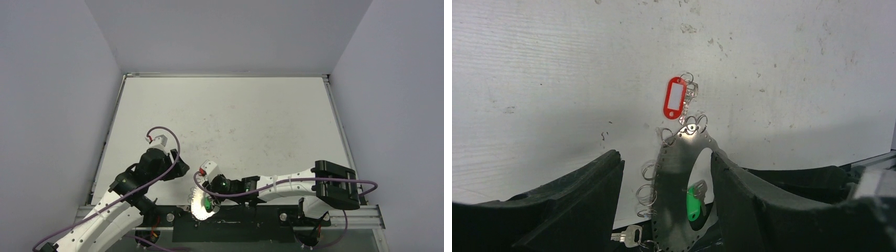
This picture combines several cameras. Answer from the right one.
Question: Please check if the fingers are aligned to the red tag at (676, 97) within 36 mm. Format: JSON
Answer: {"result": false}

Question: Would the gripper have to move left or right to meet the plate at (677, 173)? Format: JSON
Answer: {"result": "right"}

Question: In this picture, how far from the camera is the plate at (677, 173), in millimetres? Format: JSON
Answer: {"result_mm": 284}

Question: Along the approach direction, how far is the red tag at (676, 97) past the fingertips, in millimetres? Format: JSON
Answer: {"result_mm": 114}

